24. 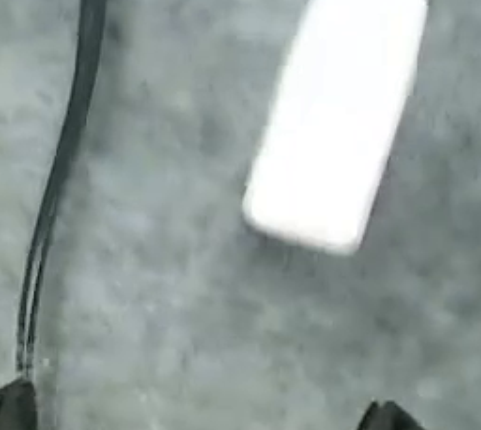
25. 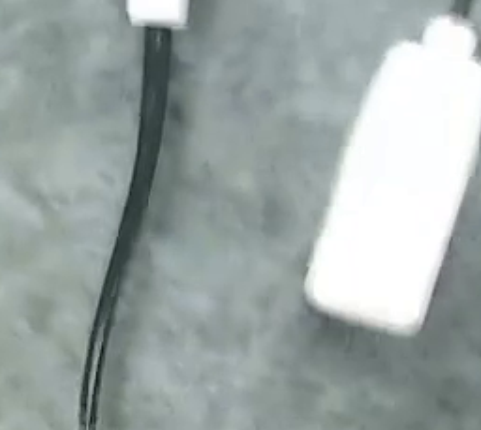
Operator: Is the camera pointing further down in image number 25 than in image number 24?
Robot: no
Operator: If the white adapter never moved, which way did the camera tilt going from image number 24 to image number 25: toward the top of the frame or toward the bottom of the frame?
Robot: toward the top of the frame
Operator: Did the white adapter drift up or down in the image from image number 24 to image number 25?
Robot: down
